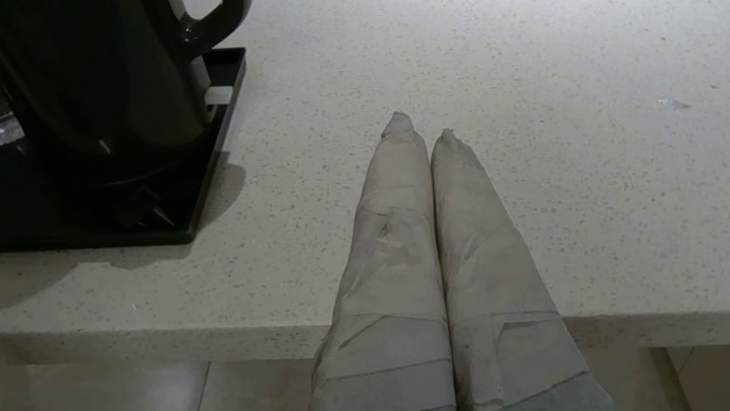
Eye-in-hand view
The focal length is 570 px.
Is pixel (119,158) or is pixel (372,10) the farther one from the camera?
pixel (372,10)

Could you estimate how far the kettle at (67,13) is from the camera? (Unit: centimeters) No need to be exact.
roughly 33 cm

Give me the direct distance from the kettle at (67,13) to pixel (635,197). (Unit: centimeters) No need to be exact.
roughly 37 cm

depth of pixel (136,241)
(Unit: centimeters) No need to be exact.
roughly 38 cm

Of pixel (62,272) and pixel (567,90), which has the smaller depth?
pixel (62,272)

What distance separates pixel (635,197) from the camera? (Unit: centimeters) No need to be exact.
roughly 37 cm

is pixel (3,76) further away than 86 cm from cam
no

